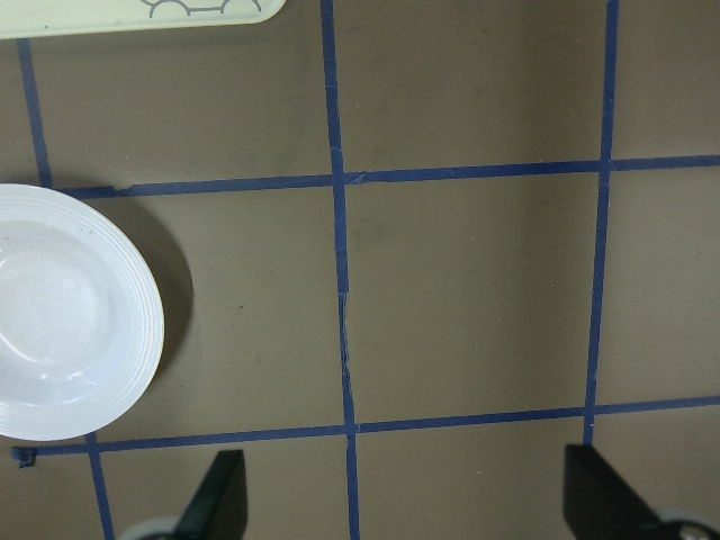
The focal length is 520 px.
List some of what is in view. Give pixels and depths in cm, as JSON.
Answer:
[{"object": "plate", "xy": [68, 326], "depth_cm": 46.1}]

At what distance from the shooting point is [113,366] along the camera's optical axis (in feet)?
1.504

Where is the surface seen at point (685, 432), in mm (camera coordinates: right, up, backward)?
(329, -171, -533)

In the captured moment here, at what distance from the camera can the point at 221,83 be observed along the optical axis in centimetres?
43.0

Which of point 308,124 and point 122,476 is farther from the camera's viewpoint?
point 122,476

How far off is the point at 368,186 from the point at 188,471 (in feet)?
1.074

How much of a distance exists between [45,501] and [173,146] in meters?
0.370

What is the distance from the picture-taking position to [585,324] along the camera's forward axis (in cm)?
49.9

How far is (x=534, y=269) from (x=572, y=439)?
0.185 meters

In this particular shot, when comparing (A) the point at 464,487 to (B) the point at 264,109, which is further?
(A) the point at 464,487

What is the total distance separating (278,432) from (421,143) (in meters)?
0.304

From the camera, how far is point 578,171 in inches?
18.31

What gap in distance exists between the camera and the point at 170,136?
437 millimetres

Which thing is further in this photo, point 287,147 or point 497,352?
point 497,352

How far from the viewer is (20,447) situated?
49.1cm

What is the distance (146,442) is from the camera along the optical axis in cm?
49.8

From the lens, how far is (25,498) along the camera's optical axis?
0.504 metres

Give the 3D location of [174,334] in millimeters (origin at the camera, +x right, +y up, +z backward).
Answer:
(-176, -62, -476)
